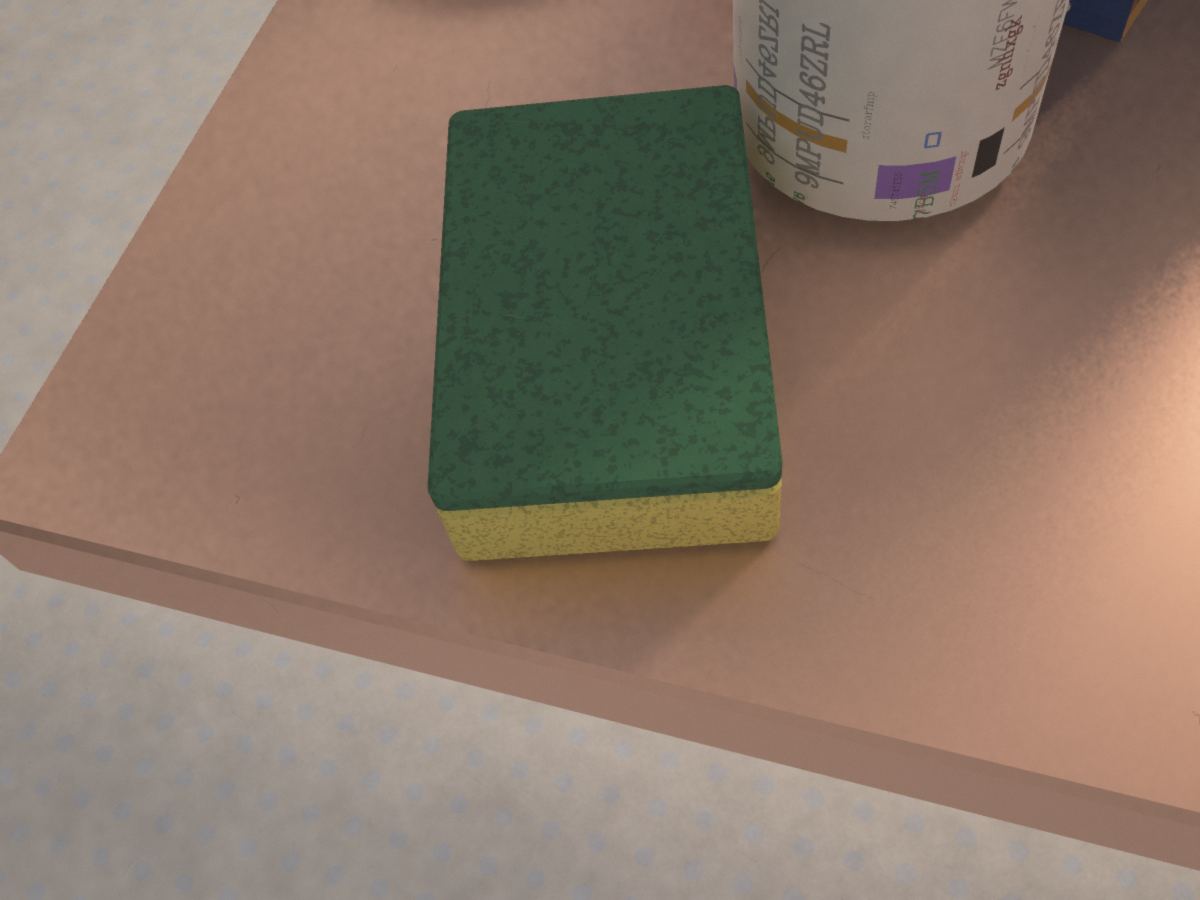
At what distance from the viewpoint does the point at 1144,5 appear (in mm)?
311

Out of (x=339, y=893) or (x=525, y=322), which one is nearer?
(x=525, y=322)

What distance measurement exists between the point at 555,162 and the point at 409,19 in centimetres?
10.3

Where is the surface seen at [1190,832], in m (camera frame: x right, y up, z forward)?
(0.105, -0.068, 0.213)

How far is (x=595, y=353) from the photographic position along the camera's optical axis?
23.7 cm

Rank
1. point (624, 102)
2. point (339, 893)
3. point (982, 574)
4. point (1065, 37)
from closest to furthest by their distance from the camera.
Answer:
1. point (982, 574)
2. point (624, 102)
3. point (1065, 37)
4. point (339, 893)

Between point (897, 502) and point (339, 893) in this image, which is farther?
point (339, 893)

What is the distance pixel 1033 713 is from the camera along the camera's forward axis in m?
0.221

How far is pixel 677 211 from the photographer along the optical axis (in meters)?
0.254

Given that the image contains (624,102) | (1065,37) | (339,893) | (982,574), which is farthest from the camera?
(339,893)

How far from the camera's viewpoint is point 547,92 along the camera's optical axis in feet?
1.041

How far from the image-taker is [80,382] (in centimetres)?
28.4

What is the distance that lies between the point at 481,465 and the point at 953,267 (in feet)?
0.400

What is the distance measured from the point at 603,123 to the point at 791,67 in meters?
0.044

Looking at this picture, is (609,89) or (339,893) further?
(339,893)

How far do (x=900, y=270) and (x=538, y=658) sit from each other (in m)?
0.122

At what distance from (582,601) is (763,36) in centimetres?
12.3

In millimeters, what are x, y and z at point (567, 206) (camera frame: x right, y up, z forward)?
(-7, 52, 257)

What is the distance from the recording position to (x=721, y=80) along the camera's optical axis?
31.3cm

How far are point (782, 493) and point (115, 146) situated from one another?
5.145 ft

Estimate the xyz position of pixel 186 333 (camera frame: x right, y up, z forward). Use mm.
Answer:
(-99, 28, 288)

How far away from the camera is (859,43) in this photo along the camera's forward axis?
0.770ft

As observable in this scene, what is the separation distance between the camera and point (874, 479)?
0.249 meters
